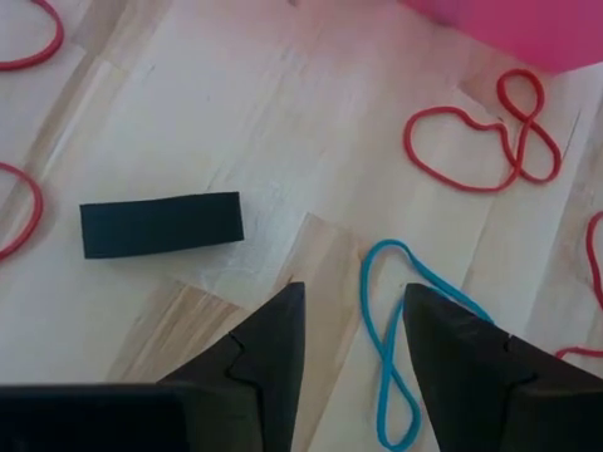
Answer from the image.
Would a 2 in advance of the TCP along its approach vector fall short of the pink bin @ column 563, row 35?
yes

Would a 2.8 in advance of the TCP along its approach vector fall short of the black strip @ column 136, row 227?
no

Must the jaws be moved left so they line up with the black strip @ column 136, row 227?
yes

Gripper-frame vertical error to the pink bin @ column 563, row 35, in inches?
up: 3.0 in

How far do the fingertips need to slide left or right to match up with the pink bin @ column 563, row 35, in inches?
right: 4.1 in

